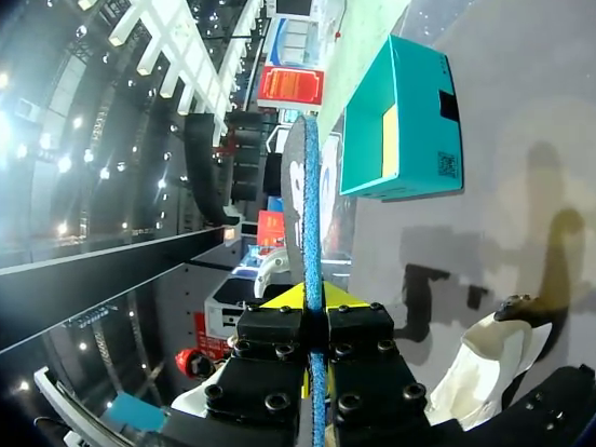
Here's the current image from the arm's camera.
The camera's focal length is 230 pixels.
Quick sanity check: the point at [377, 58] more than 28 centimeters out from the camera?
yes

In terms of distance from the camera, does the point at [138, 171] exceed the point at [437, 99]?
yes

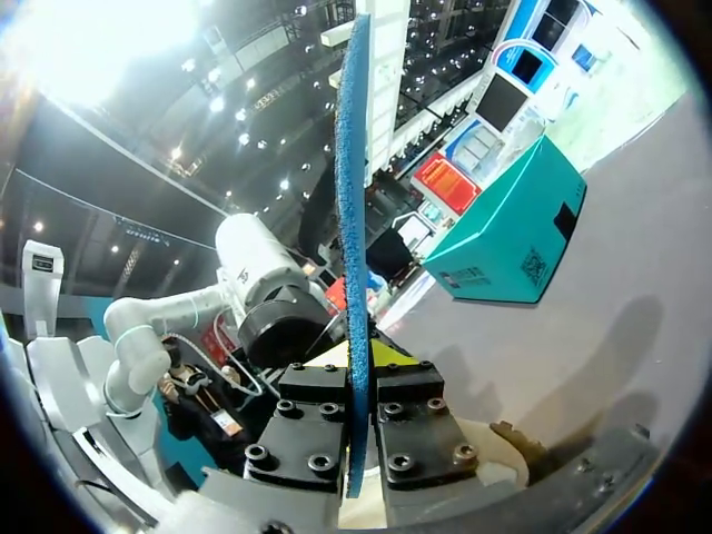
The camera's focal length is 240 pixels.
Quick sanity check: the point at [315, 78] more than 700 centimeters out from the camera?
no

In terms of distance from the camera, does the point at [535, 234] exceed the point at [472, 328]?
no

